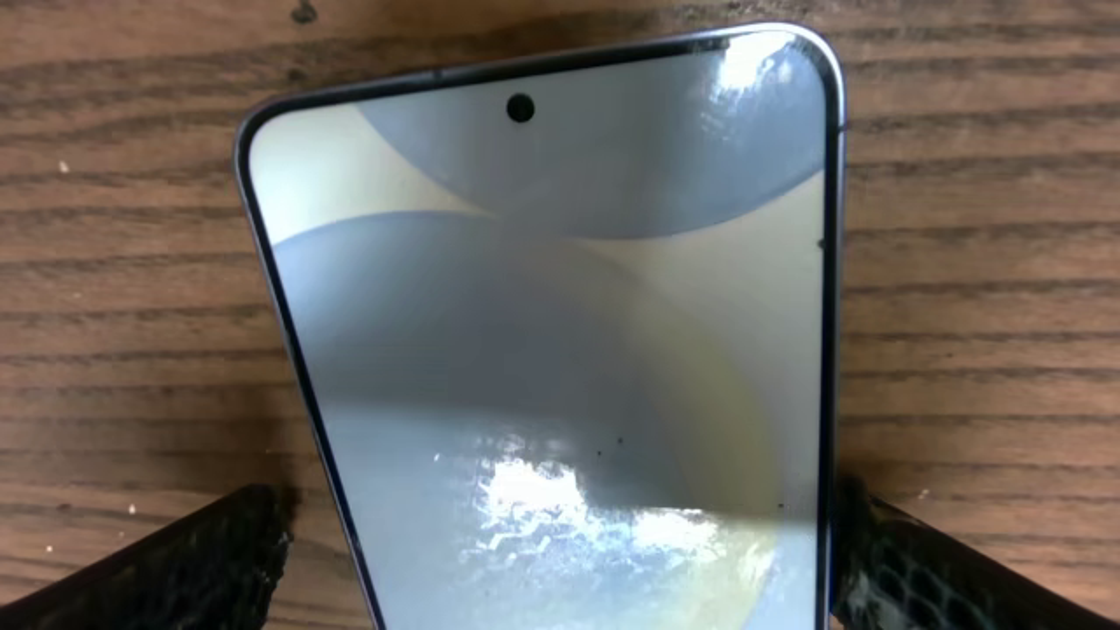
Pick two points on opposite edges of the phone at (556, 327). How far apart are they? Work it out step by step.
Actual span ~ 7.4 cm
Endpoints: (284, 327), (835, 327)
Span in pixels = 835 - 284 = 551 px
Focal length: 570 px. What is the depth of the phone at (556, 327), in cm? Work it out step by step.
Depth = focal length * actual span / span in pixels = 570 * 7.4 / 551 = 7.7 cm
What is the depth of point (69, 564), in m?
0.10
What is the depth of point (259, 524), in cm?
8.9
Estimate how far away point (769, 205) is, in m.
0.07
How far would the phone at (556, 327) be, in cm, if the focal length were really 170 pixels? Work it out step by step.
Depth = focal length * actual span / span in pixels = 170 * 7.4 / 551 = 2.3 cm
